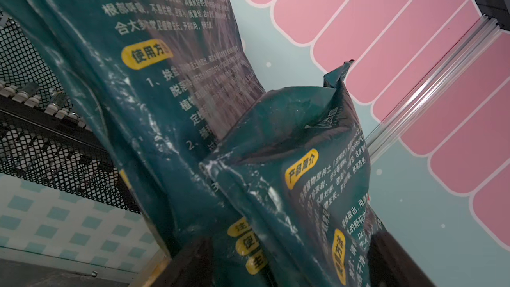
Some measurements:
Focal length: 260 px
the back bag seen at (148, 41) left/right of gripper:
left
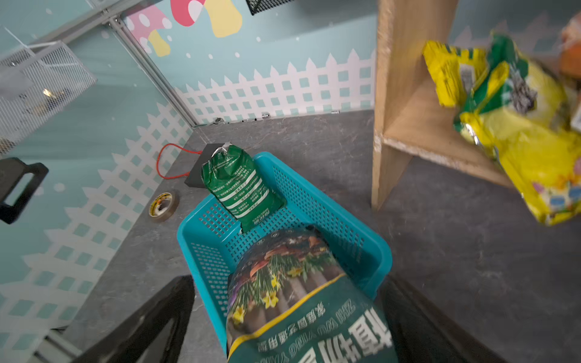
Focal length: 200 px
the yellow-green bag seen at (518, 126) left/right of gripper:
right
